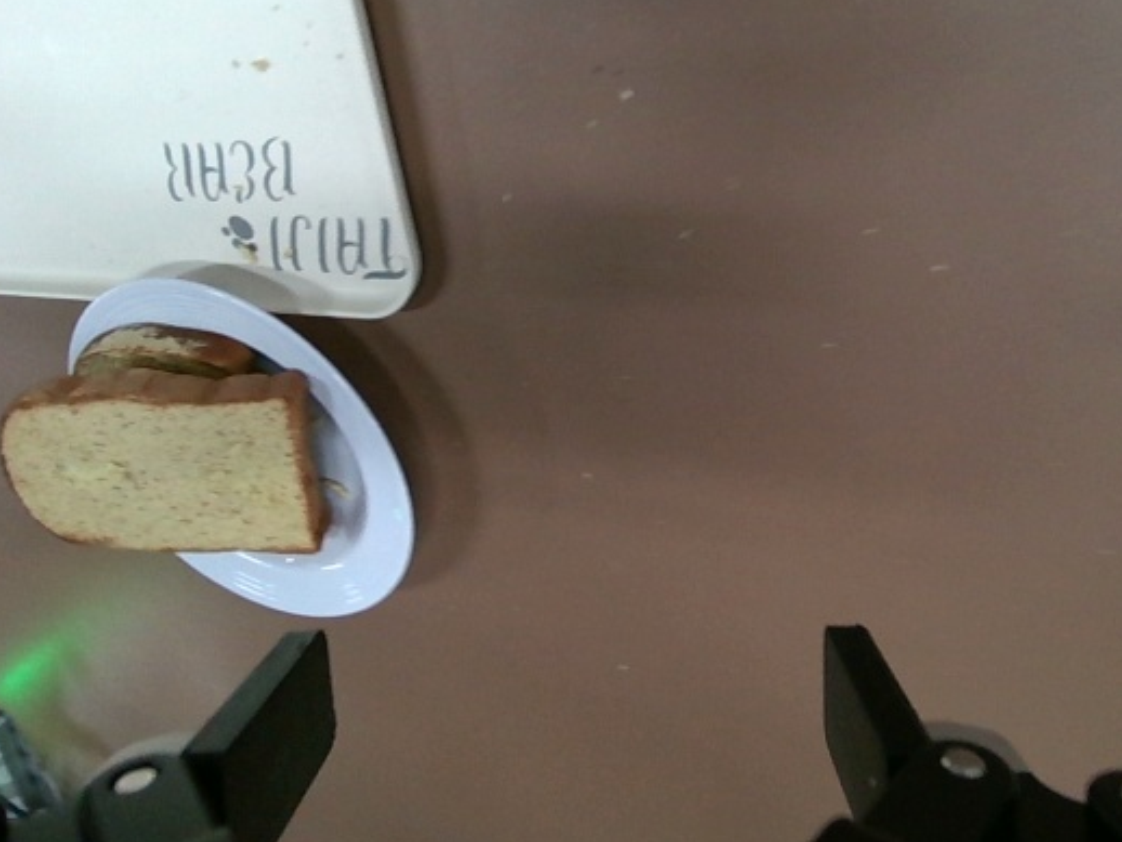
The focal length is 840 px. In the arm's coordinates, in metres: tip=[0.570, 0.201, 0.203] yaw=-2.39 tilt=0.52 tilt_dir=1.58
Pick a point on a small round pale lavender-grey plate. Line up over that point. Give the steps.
Small round pale lavender-grey plate: pixel (360, 540)
Going straight down, the gripper lands at: (785, 258)
Error right in the image ≈ -0.217 m
Error up in the image ≈ -0.186 m
Image right, in the arm's axes = (cos(yaw), sin(yaw)) = (cos(-2.39), sin(-2.39)) = (-0.731, -0.683)
Image up, in the arm's axes = (-sin(yaw), cos(yaw)) = (0.683, -0.731)
Move = error right × image right + error up × image up = -0.217 × (-0.731, -0.683) + (-0.186) × (0.683, -0.731) = (0.032, 0.284) m
Goal = tip + move = (0.570, 0.201) + (0.032, 0.284) = (0.602, 0.485) m
Length of the move = √(0.032² + 0.284²) = 0.286 m
Lined up already (within 0.02 m)? 0.286 ≥ 0.02, so no
